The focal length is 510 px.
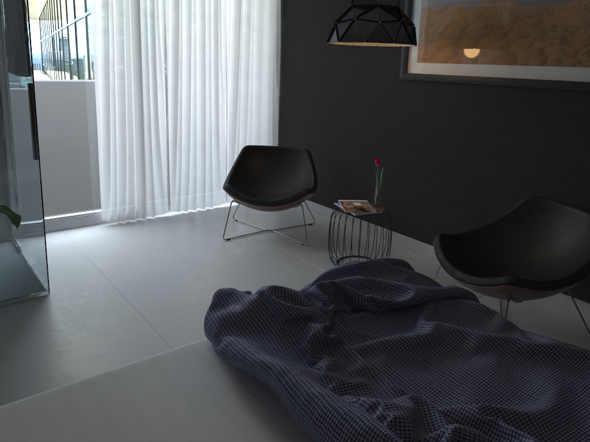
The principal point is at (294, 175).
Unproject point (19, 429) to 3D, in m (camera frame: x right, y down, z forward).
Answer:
(-0.75, 0.69, 1.38)

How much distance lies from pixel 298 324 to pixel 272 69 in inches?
147

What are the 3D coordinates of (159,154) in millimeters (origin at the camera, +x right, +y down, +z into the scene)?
(-1210, -188, 4537)

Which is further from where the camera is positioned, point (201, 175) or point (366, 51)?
point (201, 175)

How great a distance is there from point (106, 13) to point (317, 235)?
248 cm

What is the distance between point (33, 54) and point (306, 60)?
2324mm

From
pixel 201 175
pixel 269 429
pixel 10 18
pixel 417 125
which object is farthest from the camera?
pixel 201 175

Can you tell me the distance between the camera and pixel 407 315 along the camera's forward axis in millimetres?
1856

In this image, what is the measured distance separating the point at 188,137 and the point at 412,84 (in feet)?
6.82

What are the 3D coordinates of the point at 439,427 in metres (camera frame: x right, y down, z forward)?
(0.37, 0.65, 1.32)

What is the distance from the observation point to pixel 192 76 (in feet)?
15.2

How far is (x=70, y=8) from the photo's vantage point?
402cm

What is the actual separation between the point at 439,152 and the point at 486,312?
2051 mm

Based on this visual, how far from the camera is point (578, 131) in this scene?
296 cm

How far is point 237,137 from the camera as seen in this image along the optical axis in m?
5.04

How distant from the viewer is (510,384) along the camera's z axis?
1512 millimetres

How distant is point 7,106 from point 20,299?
1.14 meters

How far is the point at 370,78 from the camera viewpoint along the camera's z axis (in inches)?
166

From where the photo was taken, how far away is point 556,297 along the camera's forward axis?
3157 mm

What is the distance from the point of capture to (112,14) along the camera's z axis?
4090 mm

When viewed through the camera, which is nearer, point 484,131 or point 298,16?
point 484,131

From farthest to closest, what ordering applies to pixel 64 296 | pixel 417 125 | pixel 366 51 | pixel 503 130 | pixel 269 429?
pixel 366 51 → pixel 417 125 → pixel 503 130 → pixel 64 296 → pixel 269 429

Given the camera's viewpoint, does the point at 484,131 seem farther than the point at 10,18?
Yes
